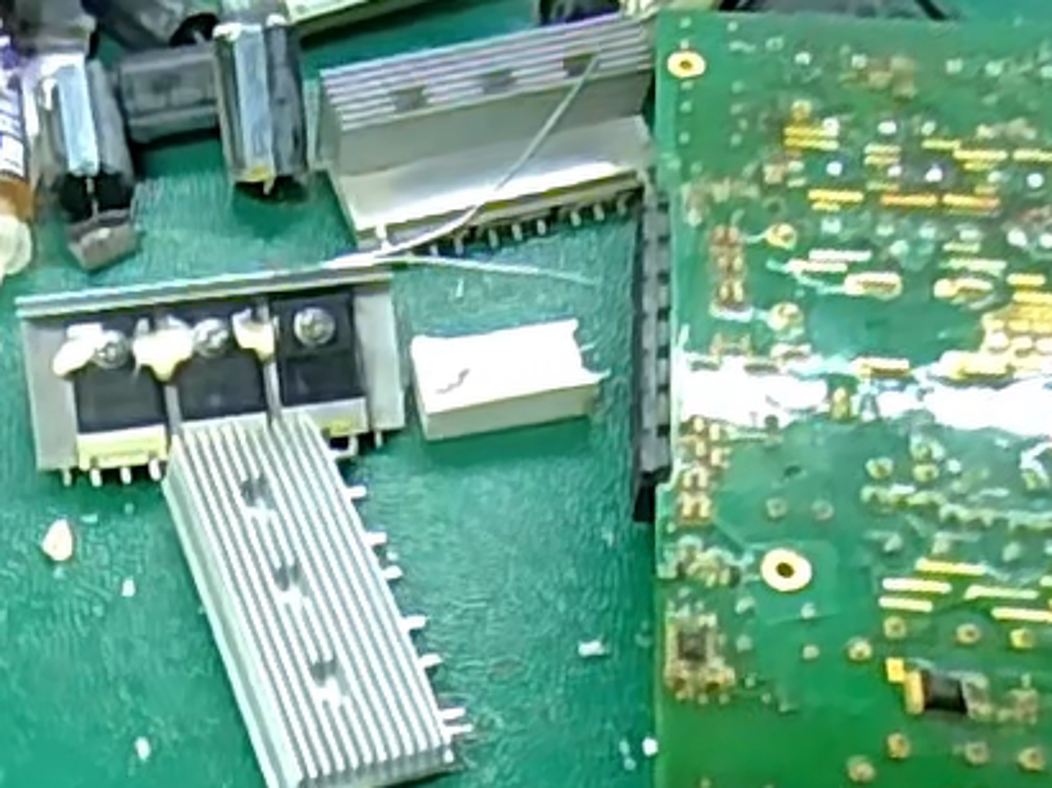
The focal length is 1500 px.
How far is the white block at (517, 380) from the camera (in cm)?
29.2
